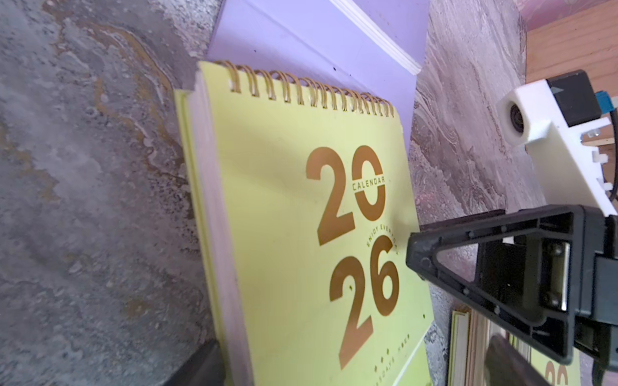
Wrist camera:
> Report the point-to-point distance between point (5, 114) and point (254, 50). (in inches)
3.7 inches.
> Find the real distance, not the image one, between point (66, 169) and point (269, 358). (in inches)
3.6 inches.
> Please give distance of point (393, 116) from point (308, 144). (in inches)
3.8 inches.
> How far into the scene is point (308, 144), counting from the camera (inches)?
5.5 inches.
